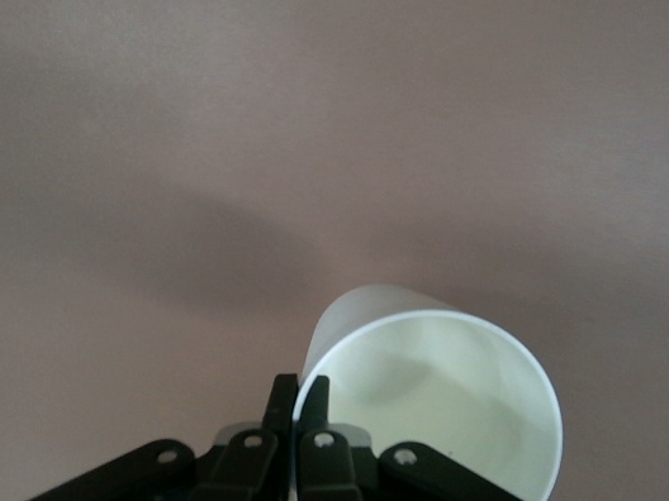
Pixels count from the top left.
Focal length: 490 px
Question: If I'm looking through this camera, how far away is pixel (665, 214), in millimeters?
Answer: That's 298 millimeters.

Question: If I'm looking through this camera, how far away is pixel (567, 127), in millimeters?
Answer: That's 289 millimeters.

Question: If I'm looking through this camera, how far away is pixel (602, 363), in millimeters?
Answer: That's 320 millimeters.

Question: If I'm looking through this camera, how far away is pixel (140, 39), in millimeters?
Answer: That's 288 millimeters.

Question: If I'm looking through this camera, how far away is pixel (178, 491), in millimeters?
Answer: That's 109 millimeters.

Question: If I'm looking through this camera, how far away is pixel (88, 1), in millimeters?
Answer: That's 284 millimeters.

